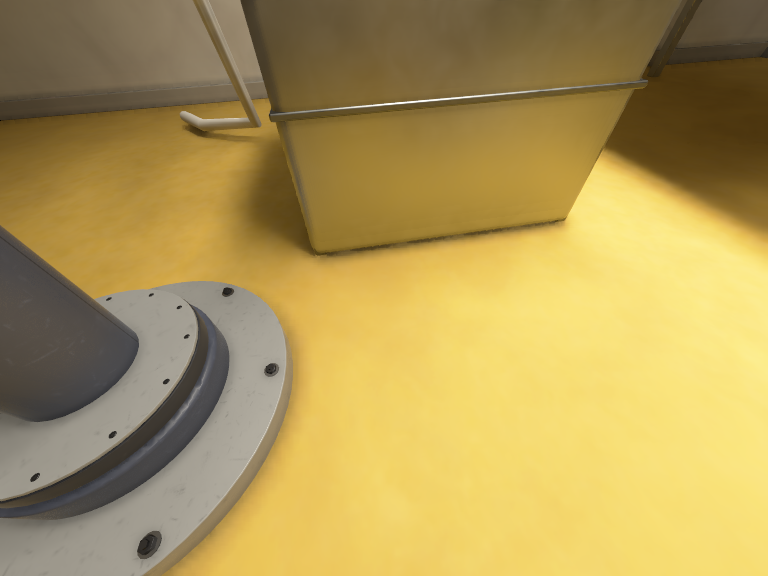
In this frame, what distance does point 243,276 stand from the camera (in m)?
0.725

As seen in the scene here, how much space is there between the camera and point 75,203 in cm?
102.3

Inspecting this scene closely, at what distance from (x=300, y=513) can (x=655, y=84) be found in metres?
3.048

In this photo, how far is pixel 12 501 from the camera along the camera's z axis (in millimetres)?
303

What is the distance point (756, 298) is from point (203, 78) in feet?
9.316

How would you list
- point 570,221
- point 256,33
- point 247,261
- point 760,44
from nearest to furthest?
point 256,33
point 247,261
point 570,221
point 760,44

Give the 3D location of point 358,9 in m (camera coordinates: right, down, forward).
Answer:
(-0.040, -0.434, 0.426)

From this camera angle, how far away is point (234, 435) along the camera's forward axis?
0.419 metres

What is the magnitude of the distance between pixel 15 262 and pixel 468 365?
0.628 m

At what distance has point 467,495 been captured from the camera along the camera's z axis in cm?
39.7

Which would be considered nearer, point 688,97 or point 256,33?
point 256,33

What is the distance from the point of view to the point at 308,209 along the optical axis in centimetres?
65.5

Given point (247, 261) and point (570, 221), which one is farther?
point (570, 221)

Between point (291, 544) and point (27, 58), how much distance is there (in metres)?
2.990

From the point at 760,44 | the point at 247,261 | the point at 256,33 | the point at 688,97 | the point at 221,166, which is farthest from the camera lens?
the point at 760,44

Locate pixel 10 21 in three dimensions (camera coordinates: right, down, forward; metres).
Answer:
(-2.126, -1.517, 1.555)

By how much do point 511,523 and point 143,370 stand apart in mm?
562

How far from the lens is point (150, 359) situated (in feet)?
1.336

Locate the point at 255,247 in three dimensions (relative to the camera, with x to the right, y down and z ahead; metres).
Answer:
(-0.380, -0.120, 0.807)

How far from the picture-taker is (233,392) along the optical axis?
0.465m

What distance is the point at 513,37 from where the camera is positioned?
1.592 feet

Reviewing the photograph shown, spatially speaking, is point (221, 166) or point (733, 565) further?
point (221, 166)

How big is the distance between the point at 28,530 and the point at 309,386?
0.378 m
